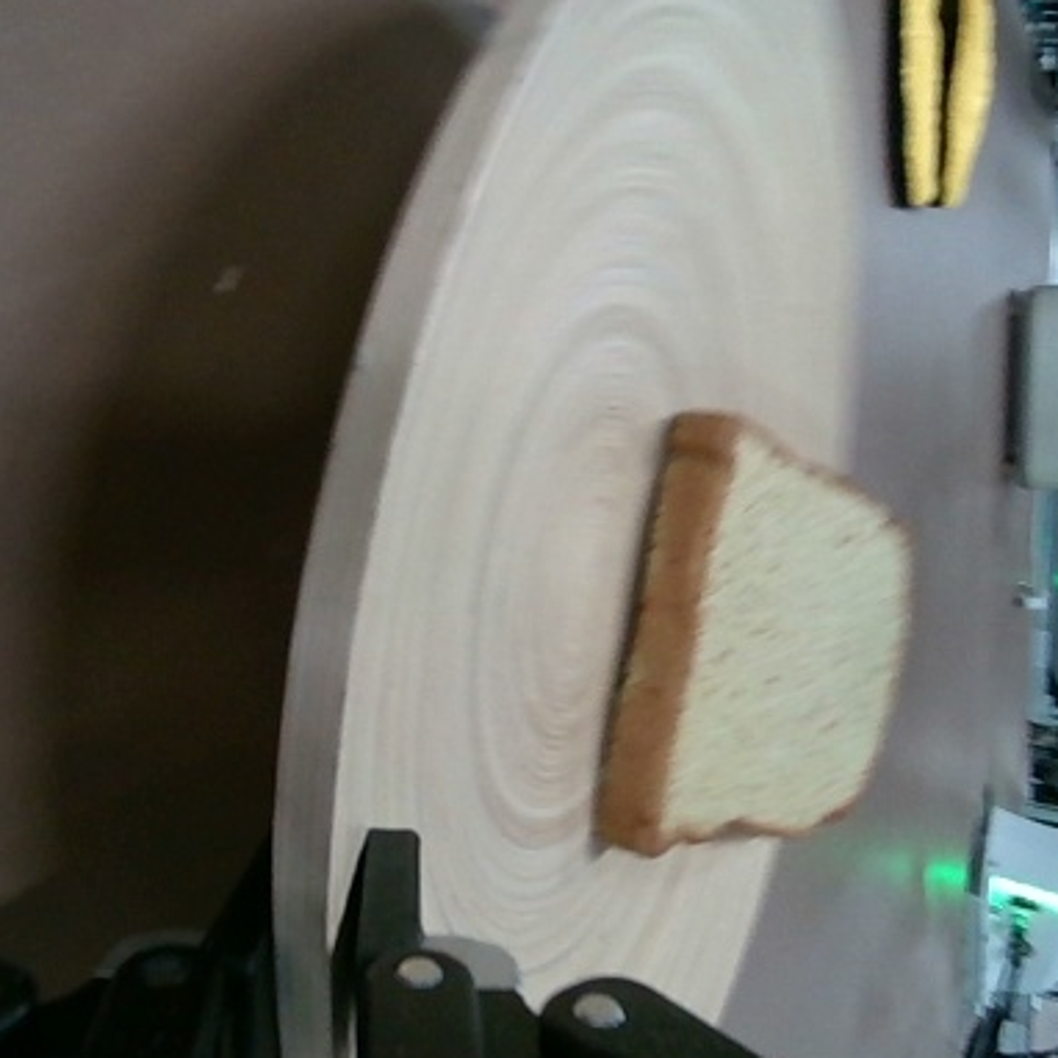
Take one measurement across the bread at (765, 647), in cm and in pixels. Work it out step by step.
Real span ≈ 10.6 cm
Edges: (730, 830), (801, 460)
Span in the image = √((801 − 730)² + (830 − 460)²) = 377 px
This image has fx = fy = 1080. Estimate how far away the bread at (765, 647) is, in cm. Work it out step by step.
Distance = focal length × real span / span in the image = 1080 × 10.6 / 377 = 30.4 cm
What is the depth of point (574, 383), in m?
0.24
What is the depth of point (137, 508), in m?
0.17
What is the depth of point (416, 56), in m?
0.22
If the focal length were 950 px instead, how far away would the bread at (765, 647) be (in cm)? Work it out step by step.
Distance = focal length × real span / span in the image = 950 × 10.6 / 377 = 26.7 cm
